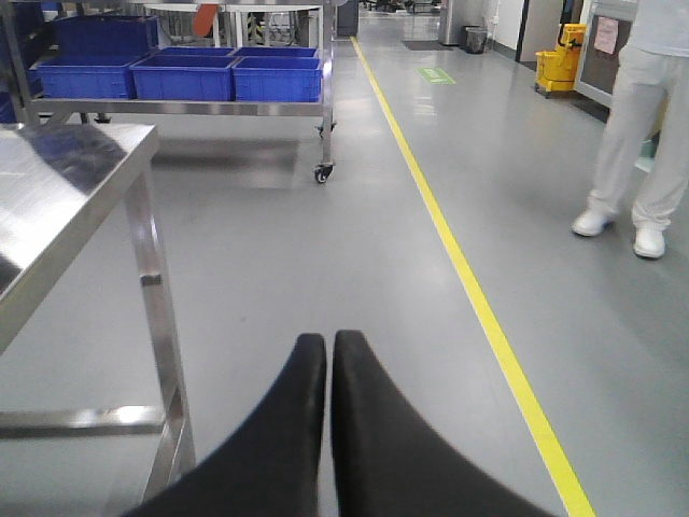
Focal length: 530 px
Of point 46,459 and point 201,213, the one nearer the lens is point 46,459.
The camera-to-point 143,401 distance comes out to 1.4 m.
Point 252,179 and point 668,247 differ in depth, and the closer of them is point 668,247.
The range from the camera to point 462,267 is 2.0 m.
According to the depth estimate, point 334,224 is 2.3 m from the camera.
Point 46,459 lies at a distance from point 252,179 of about 1.7 m.
